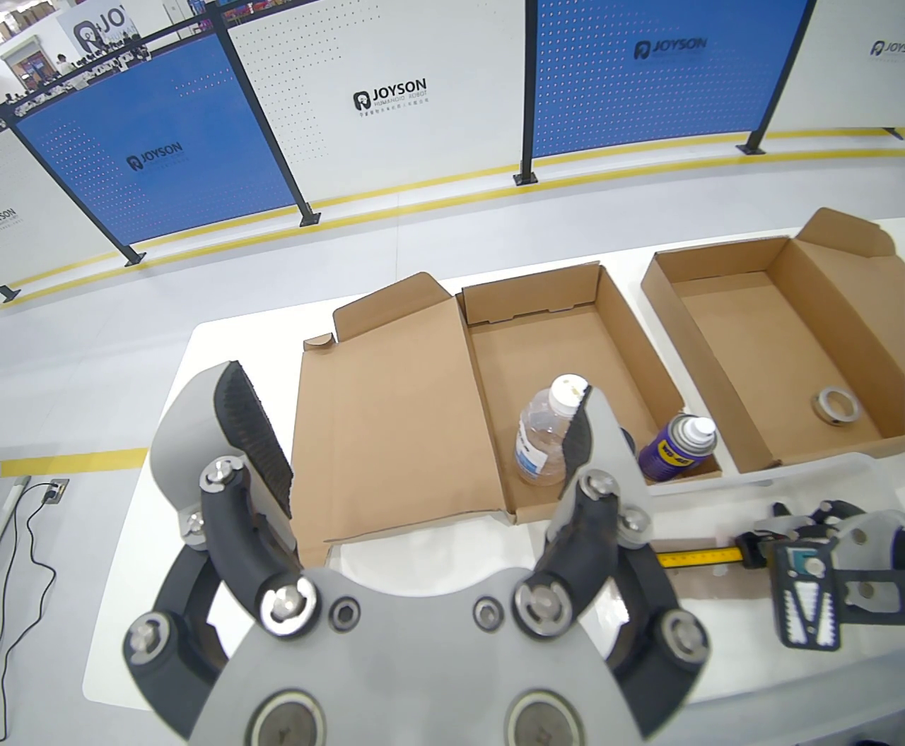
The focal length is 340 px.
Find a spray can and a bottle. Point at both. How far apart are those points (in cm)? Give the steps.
Spray can: at (679, 445), depth ≈ 31.2 cm
Bottle: at (540, 438), depth ≈ 30.9 cm
Gap in the image plane ≈ 13.6 cm
Depth gap = 31.2 - 30.9 = 0.3 cm
Total distance = sqrt(gap in the image plane^2 + depth gap^2) = sqrt(13.6^2 + 0.3^2) = 13.6 cm
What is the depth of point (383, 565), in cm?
38.9
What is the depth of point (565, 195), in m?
2.045
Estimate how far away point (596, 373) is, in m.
0.465
